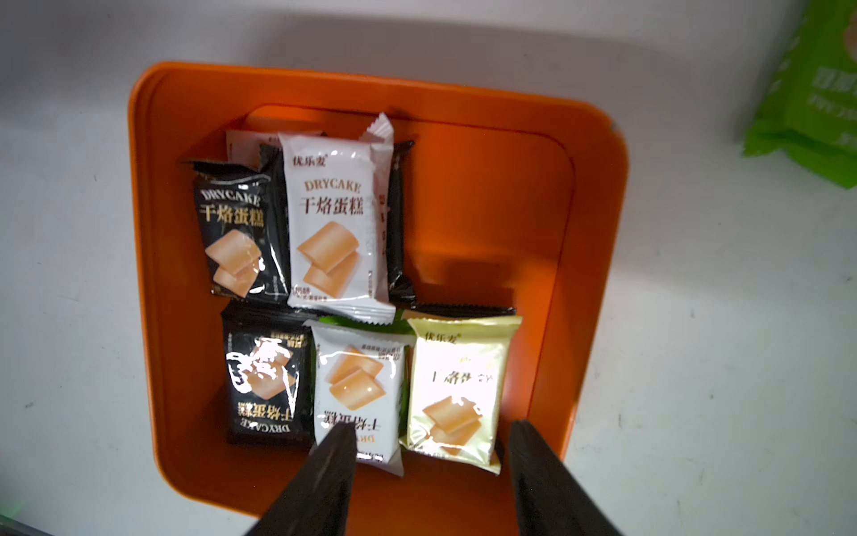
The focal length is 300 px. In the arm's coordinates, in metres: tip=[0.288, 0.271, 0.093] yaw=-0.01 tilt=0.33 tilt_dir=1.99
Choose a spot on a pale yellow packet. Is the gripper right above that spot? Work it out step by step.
Pale yellow packet: at (457, 390)
Going straight down, the gripper lands at: (444, 361)
Gap right in the image ≈ 0.006 m
Gap up in the image ≈ -0.013 m
Image right, in the arm's axes = (cos(yaw), sin(yaw)) = (cos(-0.01), sin(-0.01)) = (1.000, -0.010)
Image up, in the arm's axes = (-sin(yaw), cos(yaw)) = (0.010, 1.000)
Move = gap right · image right + gap up · image up = 0.006 · (1.000, -0.010) + (-0.013) · (0.010, 1.000) = (0.006, -0.013) m
Goal = tip + move = (0.288, 0.271) + (0.006, -0.013) = (0.294, 0.258) m
Distance to move = √(0.006² + (-0.013)²) = 0.014 m
Lined up (within 0.02 m)? 0.014 < 0.02, so yes
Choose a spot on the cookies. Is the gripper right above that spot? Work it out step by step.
Cookies: at (333, 223)
Going straight down, the gripper lands at: (444, 361)
Gap right in the image ≈ -0.053 m
Gap up in the image ≈ 0.060 m
Image right, in the arm's axes = (cos(yaw), sin(yaw)) = (cos(-0.01), sin(-0.01)) = (1.000, -0.010)
Image up, in the arm's axes = (-sin(yaw), cos(yaw)) = (0.010, 1.000)
Move = gap right · image right + gap up · image up = -0.053 · (1.000, -0.010) + 0.060 · (0.010, 1.000) = (-0.052, 0.061) m
Goal = tip + move = (0.288, 0.271) + (-0.052, 0.061) = (0.236, 0.332) m
Distance to move = √((-0.052)² + 0.061²) = 0.080 m
Lined up (within 0.02 m)? 0.080 ≥ 0.02, so no
